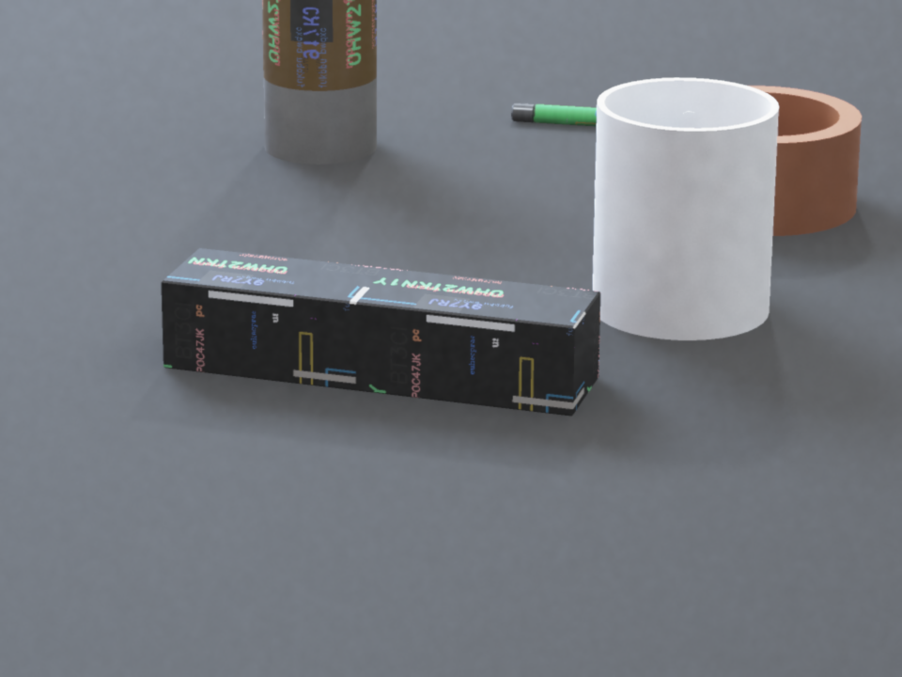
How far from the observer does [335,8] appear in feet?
5.24

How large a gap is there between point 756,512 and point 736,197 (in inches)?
8.02

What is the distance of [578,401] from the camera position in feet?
4.31

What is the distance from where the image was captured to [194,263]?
136.0cm

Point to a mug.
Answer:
(684, 207)

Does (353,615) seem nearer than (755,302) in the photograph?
Yes

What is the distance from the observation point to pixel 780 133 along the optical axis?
159.3 centimetres

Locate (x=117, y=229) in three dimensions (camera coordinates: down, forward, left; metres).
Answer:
(-0.054, 1.526, 0.164)

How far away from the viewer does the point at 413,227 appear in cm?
153.3

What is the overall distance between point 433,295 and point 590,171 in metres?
0.31

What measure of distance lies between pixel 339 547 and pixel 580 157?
502mm

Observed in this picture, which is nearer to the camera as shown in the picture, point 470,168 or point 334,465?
point 334,465

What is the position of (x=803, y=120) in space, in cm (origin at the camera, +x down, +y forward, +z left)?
(-11.1, 158.4, -18.1)

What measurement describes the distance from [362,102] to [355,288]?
1.015 ft

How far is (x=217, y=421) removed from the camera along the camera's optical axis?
4.261 feet

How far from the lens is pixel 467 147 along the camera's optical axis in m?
1.66

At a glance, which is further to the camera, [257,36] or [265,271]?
[257,36]

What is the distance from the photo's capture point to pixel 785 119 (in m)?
1.59
